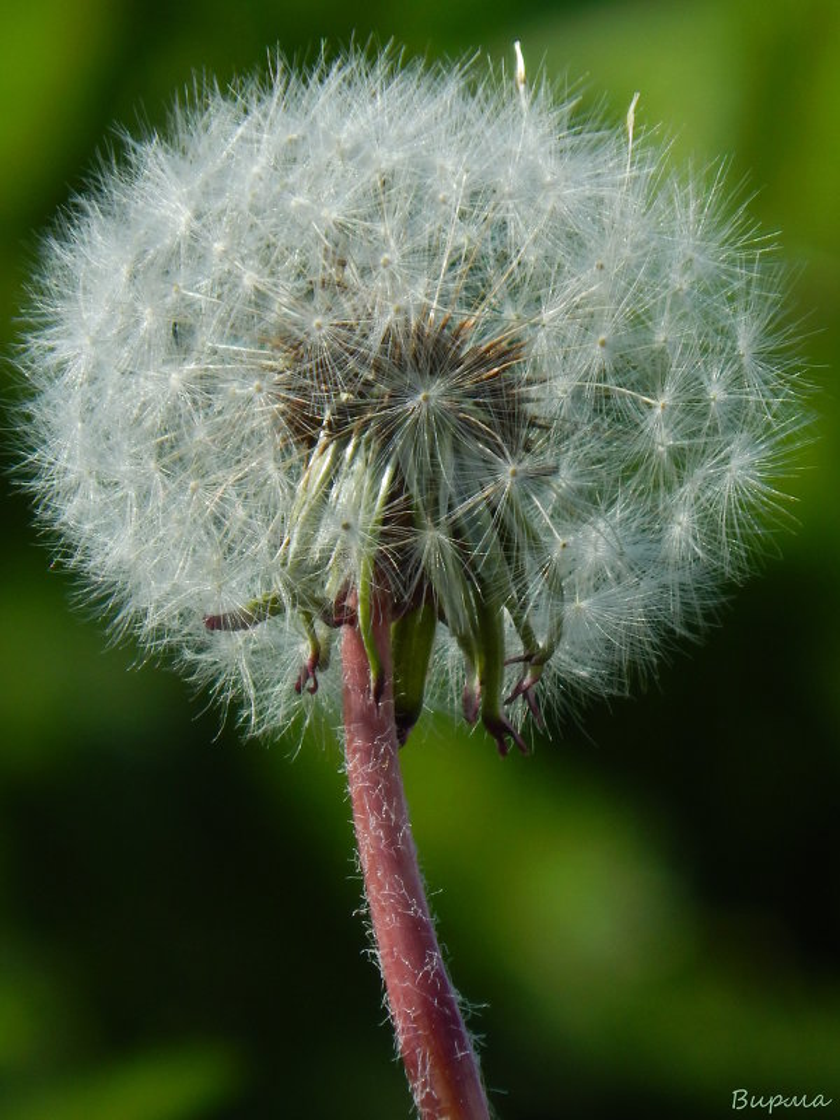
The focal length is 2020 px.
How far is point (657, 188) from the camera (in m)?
0.124
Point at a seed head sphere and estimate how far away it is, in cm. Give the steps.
Position in the image: (405, 388)
Opposite edges: (24, 360), (797, 422)
Span in pixels = √((797 − 24)² + (422 − 360)²) = 775 px
Actual span ≈ 4.6 cm
Depth = focal length × actual span / span in pixels = 2020 × 4.6 / 775 = 12.0 cm
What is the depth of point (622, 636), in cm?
12.5
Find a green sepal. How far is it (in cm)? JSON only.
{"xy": [410, 664], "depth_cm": 11.0}
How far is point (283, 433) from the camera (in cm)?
11.6
